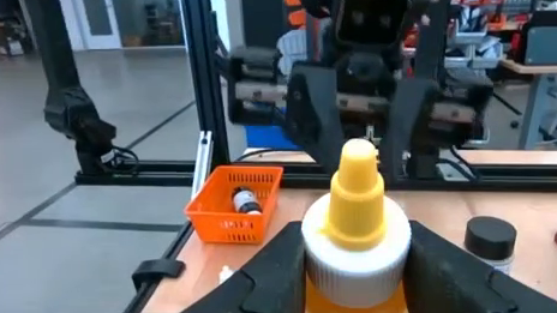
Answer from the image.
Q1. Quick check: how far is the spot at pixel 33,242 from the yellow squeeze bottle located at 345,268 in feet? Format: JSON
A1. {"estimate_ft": 8.3}

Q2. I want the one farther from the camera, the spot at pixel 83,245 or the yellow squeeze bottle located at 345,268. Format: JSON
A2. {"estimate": "spot at pixel 83,245"}

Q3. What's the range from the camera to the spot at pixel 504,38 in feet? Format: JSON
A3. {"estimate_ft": 6.8}

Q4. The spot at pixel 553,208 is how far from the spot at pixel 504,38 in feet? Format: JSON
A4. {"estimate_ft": 6.1}

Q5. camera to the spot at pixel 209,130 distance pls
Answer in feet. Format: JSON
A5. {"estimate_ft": 2.2}

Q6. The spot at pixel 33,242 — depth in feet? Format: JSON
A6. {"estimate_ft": 7.2}

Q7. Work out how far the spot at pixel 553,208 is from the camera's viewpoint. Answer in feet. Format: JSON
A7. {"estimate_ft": 1.9}

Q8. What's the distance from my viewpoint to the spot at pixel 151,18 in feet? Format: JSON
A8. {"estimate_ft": 19.4}

